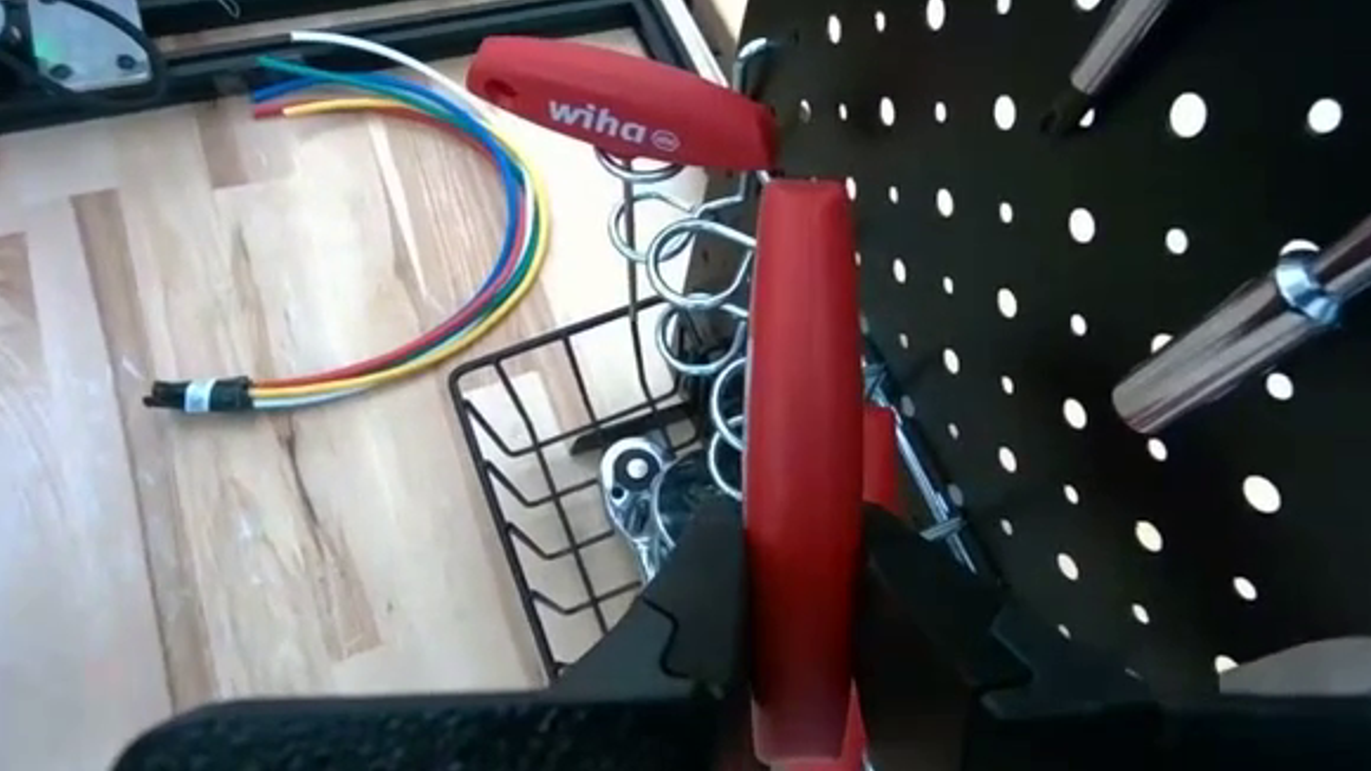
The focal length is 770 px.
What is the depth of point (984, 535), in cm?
18.3
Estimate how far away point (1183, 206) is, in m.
0.109
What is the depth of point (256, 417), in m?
0.373
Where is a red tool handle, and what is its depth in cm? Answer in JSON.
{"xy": [599, 95], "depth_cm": 17.9}
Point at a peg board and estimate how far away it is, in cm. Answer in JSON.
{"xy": [1055, 249], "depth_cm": 13.3}
